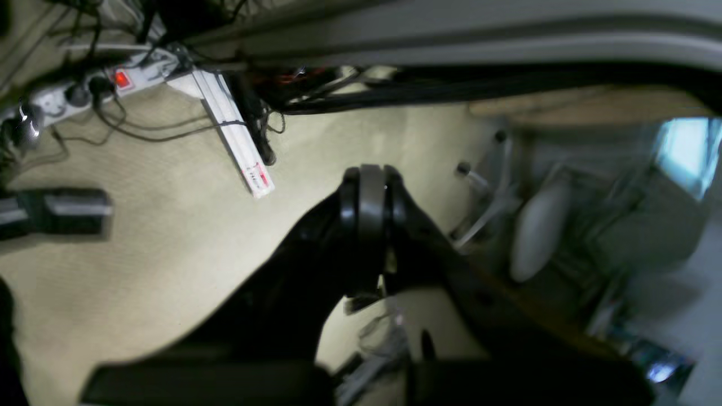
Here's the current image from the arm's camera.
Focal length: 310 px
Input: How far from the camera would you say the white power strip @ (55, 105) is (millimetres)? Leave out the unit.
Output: 512
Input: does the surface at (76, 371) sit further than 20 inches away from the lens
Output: Yes.
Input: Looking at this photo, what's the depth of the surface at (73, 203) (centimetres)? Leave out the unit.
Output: 59.0
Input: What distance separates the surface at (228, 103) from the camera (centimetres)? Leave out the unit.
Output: 69.1
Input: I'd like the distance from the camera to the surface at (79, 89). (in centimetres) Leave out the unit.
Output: 52.2
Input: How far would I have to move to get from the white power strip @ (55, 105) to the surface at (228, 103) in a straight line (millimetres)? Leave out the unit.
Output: 288
